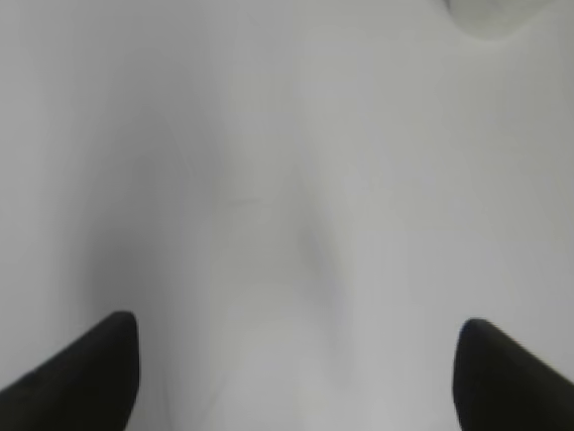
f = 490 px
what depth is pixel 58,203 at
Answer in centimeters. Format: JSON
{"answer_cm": 30.5}
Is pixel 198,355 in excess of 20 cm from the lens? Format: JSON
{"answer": true}
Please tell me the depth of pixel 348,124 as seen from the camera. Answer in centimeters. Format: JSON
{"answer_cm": 31.2}
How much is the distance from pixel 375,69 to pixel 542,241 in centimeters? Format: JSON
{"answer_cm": 14.8}
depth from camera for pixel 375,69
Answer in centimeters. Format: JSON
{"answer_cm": 31.6}
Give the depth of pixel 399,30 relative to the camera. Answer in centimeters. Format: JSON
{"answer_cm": 31.9}
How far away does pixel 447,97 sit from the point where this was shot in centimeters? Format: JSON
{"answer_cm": 31.4}
